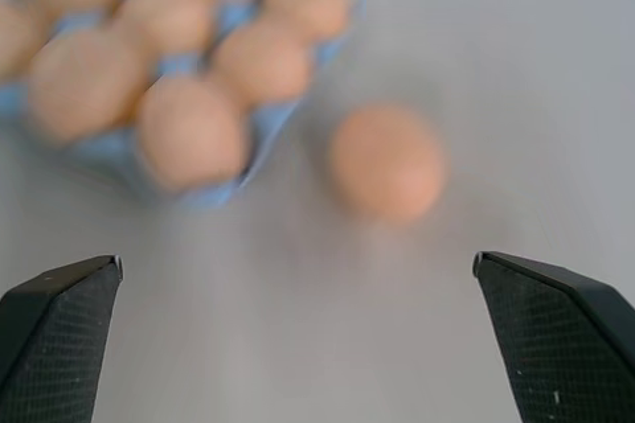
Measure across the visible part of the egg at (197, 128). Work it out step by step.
Real size ≈ 3.7 cm
Edge pixels: (137, 141), (243, 119)
Apparent size = √((243 − 137)² + (141 − 119)²) = 108 px
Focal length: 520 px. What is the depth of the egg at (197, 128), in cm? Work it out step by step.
Depth = focal length × real size ÷ apparent size = 520 × 3.7 ÷ 108 = 17.8 cm
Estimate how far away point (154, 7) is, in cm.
20.1
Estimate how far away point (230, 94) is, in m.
0.195
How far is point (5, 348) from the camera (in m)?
0.065
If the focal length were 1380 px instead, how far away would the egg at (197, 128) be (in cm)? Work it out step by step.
Depth = focal length × real size ÷ apparent size = 1380 × 3.7 ÷ 108 = 47.3 cm
